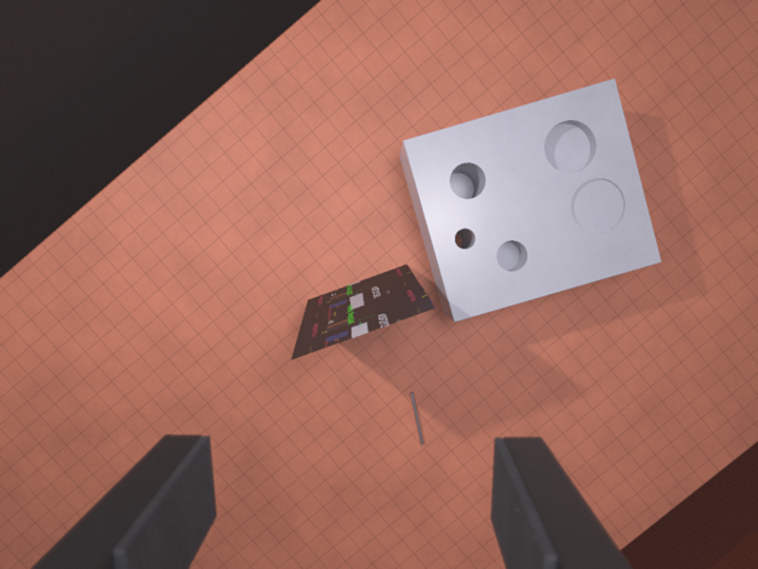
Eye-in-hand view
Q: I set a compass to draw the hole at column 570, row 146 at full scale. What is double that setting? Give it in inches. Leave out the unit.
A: 1.9
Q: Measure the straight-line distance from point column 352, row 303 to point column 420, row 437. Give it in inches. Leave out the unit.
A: 7.4
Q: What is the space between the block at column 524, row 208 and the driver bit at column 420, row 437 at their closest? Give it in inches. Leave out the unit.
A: 3.7
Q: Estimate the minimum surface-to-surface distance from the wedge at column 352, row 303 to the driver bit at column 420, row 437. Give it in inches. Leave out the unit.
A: 4.1
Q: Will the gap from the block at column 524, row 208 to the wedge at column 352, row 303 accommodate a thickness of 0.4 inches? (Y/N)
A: Y.
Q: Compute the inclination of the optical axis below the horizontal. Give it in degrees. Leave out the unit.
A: 87
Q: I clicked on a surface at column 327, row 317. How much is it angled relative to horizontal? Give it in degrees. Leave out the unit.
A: 79
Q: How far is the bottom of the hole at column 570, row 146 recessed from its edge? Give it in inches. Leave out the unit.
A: 0.5
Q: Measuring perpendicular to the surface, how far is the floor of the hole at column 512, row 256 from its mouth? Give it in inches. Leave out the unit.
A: 1.0
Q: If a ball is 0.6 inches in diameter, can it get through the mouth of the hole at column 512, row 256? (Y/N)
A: Y.
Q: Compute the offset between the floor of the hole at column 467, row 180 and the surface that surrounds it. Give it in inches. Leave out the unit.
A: 2.1
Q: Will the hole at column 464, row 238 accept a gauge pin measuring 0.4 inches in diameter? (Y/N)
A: Y.
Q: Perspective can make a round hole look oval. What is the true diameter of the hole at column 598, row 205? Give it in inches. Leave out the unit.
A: 2.0
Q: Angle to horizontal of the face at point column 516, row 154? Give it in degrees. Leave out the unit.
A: 0
